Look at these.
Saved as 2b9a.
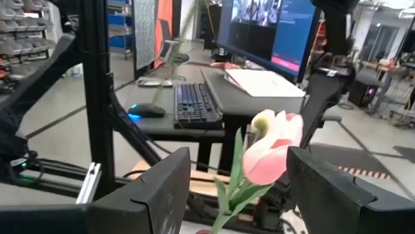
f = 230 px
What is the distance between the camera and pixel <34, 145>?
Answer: The depth is 6.8 feet.
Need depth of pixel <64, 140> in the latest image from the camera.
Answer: Estimated at 7.3 feet.
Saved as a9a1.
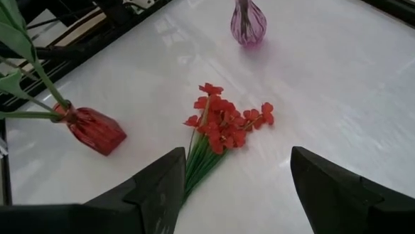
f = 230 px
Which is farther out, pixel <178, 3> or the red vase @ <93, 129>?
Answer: Farther: pixel <178, 3>
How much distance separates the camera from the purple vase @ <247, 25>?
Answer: 1.3 feet or so.
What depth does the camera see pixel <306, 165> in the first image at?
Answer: Approximately 0.3 feet.
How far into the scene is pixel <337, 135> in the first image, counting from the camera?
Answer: Looks like 9.7 feet.
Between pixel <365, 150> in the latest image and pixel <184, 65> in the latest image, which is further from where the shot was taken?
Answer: Pixel <184, 65> in the latest image is further.
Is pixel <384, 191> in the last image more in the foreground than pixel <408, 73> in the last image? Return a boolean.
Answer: true
